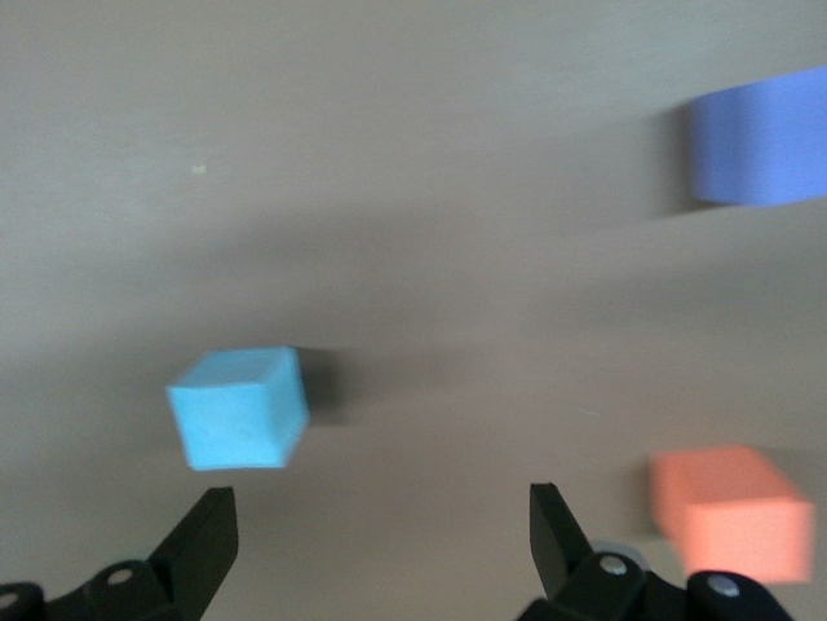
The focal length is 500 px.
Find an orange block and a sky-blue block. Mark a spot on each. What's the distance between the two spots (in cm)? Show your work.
Orange block: pixel (733, 516), depth ≈ 31.0 cm
Sky-blue block: pixel (239, 404), depth ≈ 30.2 cm
Gap across the image ≈ 31.4 cm
Depth gap = 31.0 - 30.2 = 0.8 cm
Straight-line distance = √(gap across the image² + depth gap²) = √(31.4² + 0.8²) = 31.4 cm
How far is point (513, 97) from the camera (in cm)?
29.6
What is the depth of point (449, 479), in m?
0.38
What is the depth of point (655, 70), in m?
0.28
